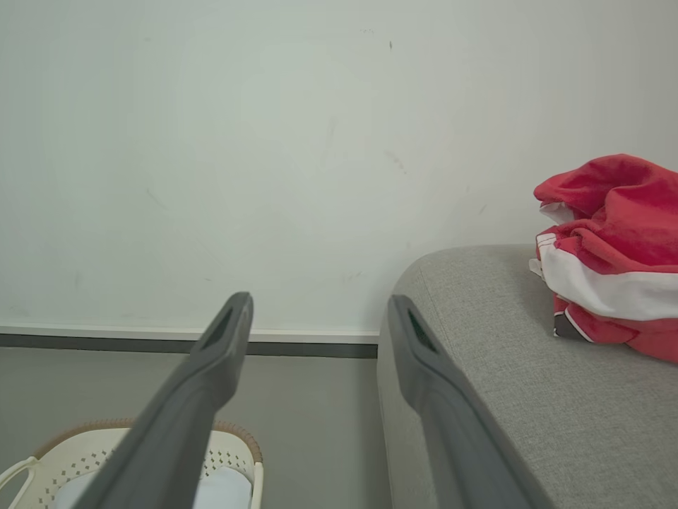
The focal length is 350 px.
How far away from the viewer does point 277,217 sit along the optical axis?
24.76 inches

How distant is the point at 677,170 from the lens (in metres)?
0.582

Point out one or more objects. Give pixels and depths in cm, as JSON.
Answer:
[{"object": "clothing", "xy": [651, 261], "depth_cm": 25.7}, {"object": "seat", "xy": [544, 410], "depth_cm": 24.5}]

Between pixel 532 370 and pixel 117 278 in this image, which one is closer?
pixel 532 370

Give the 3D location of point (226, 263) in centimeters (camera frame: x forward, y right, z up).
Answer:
(66.9, -22.4, -1.7)

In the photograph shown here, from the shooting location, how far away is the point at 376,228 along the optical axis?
63.7 centimetres

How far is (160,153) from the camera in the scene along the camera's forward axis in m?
0.579

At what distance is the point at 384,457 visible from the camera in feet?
1.822

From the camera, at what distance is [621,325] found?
0.867 ft

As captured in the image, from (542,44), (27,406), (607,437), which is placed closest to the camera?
(607,437)

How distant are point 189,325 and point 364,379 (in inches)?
15.79

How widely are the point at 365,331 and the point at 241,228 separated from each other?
1.110ft

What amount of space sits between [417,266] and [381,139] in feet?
0.726

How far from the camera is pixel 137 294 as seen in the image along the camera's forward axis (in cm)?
70.2

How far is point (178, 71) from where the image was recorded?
0.527 metres

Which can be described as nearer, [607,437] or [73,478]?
[607,437]

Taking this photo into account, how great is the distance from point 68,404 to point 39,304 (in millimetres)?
245

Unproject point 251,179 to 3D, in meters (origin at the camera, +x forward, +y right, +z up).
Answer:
(0.599, -0.154, 0.129)
